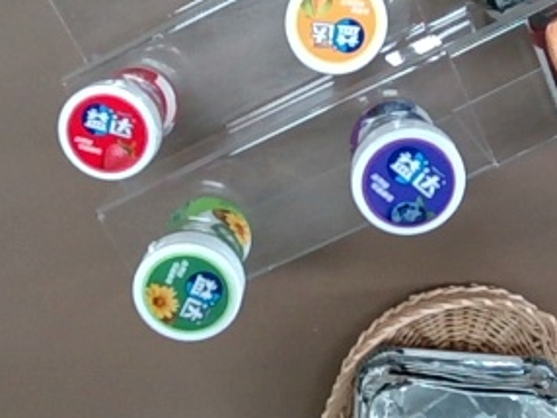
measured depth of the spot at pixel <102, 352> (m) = 0.651
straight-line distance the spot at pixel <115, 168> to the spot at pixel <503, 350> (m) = 0.358
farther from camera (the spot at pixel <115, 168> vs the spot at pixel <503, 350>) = spot at pixel <503, 350>
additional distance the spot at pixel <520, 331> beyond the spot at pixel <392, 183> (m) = 0.226
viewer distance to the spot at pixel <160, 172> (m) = 0.578
